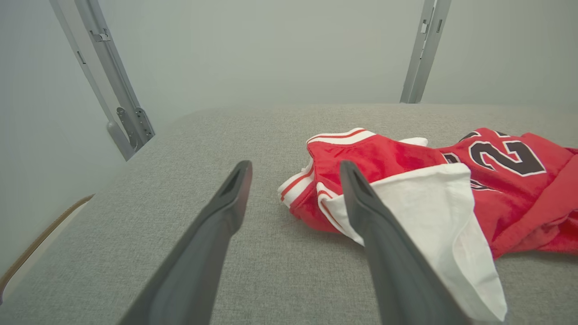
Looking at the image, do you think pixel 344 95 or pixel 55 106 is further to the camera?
pixel 344 95

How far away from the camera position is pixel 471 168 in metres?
0.218

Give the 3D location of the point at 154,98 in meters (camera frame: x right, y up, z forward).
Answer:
(-0.489, 0.211, 0.799)

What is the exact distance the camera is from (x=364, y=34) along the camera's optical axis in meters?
0.666

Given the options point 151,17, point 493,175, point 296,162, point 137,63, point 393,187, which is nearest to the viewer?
point 393,187

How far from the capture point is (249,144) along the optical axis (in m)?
0.344

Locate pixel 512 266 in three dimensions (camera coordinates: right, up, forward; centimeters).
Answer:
(19.7, -9.7, 18.1)

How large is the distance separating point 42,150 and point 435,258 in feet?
2.498

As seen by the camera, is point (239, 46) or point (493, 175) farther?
point (239, 46)

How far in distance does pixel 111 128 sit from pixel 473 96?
1235 mm

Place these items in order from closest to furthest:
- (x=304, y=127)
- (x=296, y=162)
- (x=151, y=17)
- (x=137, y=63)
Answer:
(x=296, y=162)
(x=304, y=127)
(x=151, y=17)
(x=137, y=63)

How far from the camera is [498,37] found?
646 millimetres

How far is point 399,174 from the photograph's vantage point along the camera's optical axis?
0.604 ft

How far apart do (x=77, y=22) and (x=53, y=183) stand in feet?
1.518

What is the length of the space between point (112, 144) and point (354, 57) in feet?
2.745

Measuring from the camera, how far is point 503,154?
0.231 m

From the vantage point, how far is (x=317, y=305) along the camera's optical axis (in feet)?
0.565

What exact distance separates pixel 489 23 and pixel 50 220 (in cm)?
130.1

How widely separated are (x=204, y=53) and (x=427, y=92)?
0.769m

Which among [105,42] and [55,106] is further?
[105,42]

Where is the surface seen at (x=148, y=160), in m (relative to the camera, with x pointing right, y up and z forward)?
(-0.218, -0.007, 0.342)

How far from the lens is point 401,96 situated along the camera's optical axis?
775 mm

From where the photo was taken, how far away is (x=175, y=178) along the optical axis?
11.58 inches
